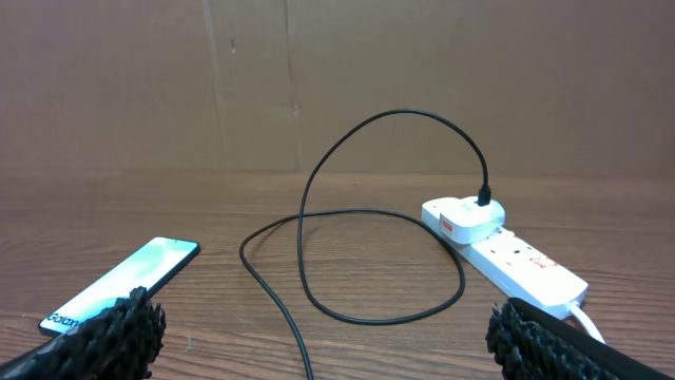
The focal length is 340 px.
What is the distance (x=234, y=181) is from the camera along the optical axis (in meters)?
0.633

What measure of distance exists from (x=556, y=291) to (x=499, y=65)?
36.8 cm

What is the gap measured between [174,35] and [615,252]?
0.718 metres

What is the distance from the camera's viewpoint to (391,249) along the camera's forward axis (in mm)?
421

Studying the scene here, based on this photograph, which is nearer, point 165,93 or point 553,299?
point 553,299

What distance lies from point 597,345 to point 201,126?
67.4 centimetres

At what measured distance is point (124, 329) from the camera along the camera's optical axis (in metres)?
0.078

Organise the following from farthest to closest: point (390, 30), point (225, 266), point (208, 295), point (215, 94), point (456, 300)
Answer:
1. point (215, 94)
2. point (390, 30)
3. point (225, 266)
4. point (208, 295)
5. point (456, 300)

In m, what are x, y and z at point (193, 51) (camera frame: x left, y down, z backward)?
(0.246, -0.240, -0.595)

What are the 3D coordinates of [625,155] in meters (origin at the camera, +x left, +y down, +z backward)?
(-0.477, -0.054, -0.554)

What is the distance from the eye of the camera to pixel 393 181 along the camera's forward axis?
59.7 cm

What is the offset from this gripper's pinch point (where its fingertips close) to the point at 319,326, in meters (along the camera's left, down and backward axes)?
(0.014, 0.095, -0.226)

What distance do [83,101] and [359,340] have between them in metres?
0.698

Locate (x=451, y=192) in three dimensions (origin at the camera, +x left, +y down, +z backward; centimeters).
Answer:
(-18.7, 0.7, -54.6)

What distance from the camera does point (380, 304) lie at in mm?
341

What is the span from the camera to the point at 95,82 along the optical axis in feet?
2.117

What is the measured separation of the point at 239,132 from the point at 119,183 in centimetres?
25.3

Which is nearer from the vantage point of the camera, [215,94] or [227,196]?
[227,196]

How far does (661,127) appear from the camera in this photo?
0.531 metres

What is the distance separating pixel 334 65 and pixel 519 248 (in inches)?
15.38

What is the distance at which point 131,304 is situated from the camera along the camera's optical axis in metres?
0.083

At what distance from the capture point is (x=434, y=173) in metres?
0.616

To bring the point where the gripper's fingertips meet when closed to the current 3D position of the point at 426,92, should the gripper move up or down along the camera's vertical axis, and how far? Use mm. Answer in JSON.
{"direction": "up", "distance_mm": 193}

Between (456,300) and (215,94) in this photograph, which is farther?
(215,94)

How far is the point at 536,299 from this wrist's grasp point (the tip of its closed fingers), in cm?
28.5

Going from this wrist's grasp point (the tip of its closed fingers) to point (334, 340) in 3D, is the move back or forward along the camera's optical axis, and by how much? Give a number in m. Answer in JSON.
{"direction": "forward", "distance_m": 0.210}

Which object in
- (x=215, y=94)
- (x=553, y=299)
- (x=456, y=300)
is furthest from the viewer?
(x=215, y=94)
